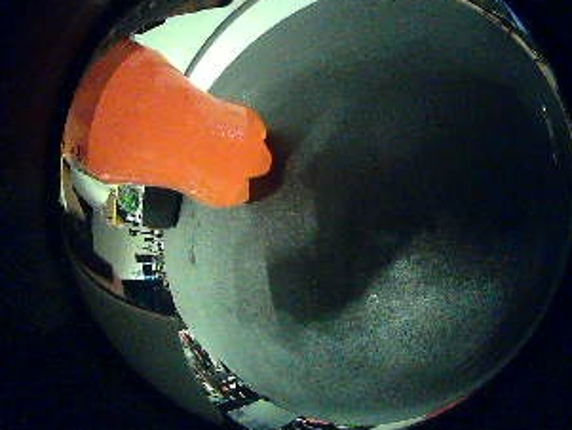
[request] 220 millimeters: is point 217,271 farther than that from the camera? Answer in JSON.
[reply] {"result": false}
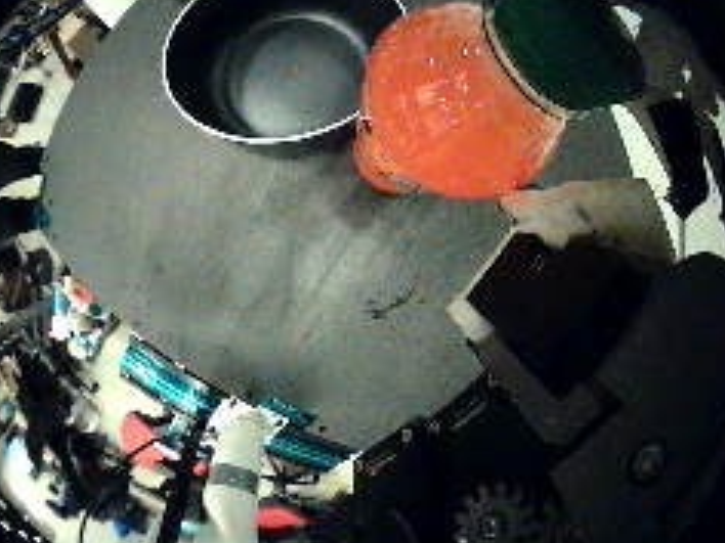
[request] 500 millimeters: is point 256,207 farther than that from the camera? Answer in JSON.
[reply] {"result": false}
